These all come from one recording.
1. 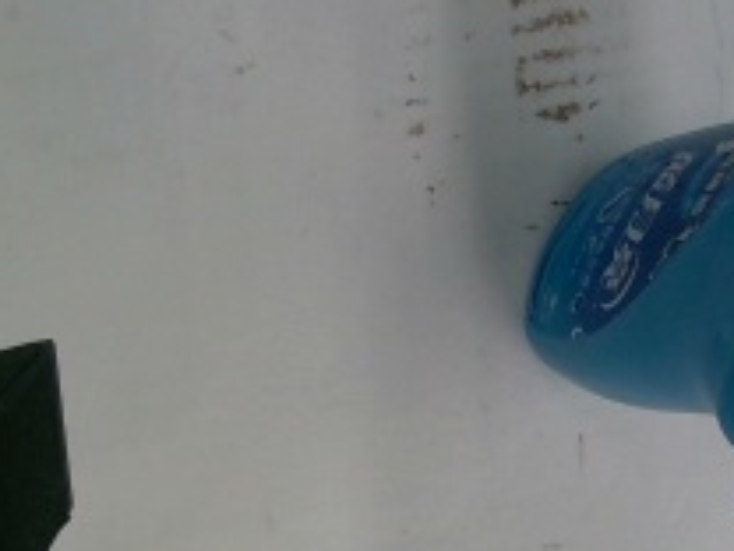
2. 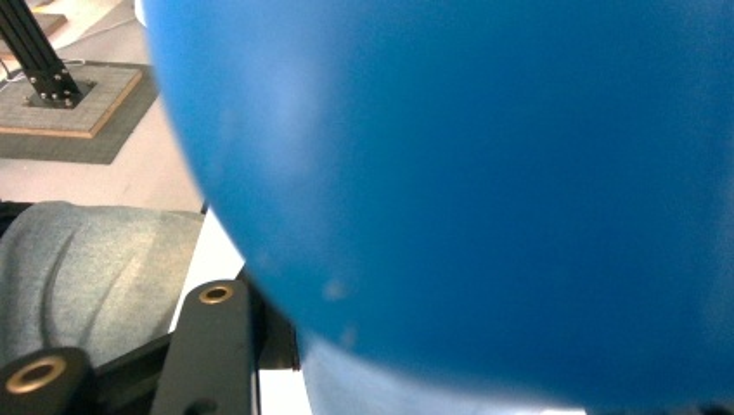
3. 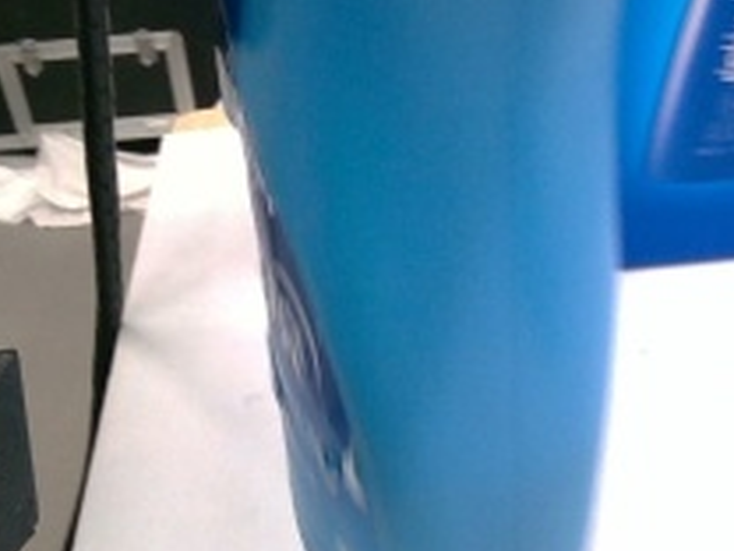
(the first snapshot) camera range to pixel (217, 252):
293 mm.
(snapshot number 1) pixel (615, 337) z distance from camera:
222 mm.
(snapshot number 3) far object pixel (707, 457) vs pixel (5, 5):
Pixel (5, 5).
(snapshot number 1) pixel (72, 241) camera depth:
289 mm.
